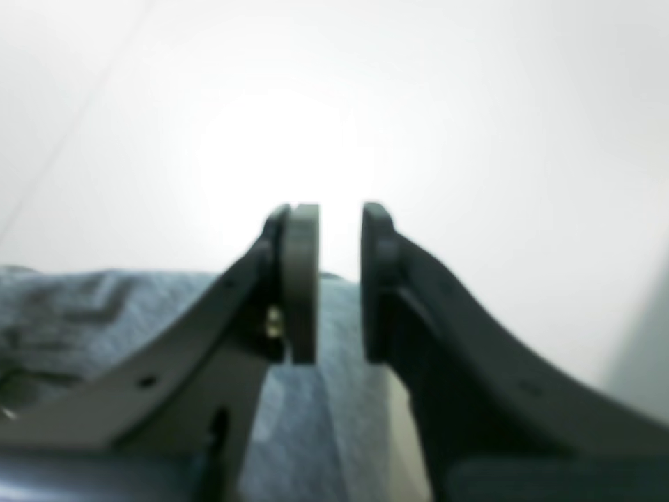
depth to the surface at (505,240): 223 mm
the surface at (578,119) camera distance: 222 mm
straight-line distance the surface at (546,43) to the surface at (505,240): 124 mm
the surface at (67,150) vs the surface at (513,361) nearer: The surface at (513,361)
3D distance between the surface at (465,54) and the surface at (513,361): 240 mm
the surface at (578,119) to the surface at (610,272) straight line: 90 mm
